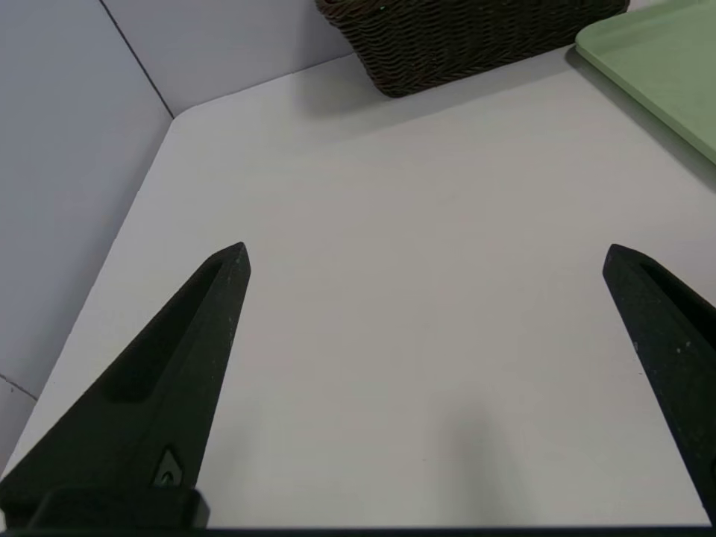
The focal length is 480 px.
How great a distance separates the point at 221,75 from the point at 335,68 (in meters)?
0.141

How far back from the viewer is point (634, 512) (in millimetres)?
160

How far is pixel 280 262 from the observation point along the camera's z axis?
12.81 inches

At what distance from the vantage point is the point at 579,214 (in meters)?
0.270

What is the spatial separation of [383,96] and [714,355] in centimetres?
42.3

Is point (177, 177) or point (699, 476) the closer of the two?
point (699, 476)

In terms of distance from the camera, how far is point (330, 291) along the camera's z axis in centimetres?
29.0

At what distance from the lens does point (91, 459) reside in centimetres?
6.6

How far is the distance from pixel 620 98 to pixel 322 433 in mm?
313

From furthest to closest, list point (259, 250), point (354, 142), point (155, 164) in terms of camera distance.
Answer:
point (155, 164) → point (354, 142) → point (259, 250)

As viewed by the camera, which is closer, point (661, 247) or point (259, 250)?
point (661, 247)

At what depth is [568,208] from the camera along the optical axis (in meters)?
0.276

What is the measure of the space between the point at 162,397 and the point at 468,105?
380 millimetres

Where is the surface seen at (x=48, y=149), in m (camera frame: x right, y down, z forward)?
(-0.247, -0.095, 0.398)

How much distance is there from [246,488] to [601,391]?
160 millimetres

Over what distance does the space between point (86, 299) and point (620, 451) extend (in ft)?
1.175

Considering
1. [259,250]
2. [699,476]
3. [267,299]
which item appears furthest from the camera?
[259,250]

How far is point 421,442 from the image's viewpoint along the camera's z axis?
20.4cm

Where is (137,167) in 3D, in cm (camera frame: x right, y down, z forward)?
(-22.8, -10.5, 51.1)

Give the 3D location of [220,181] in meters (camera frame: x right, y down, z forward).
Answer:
(-0.122, -0.077, 0.436)

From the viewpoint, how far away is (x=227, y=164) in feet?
1.498

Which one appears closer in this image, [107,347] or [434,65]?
[107,347]

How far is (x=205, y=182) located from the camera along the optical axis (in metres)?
0.445
